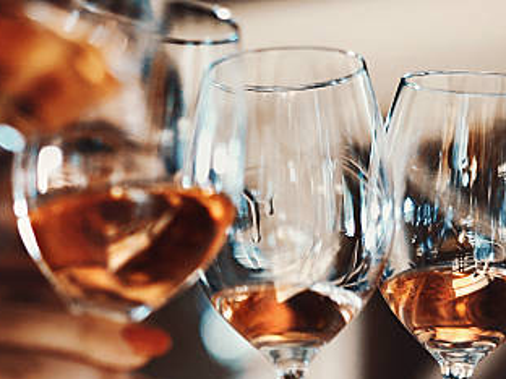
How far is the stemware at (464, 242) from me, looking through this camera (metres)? approx. 0.61 m
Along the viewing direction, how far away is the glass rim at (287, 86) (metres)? approx. 0.55 m
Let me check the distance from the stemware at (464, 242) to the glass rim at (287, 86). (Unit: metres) approx. 0.11 m
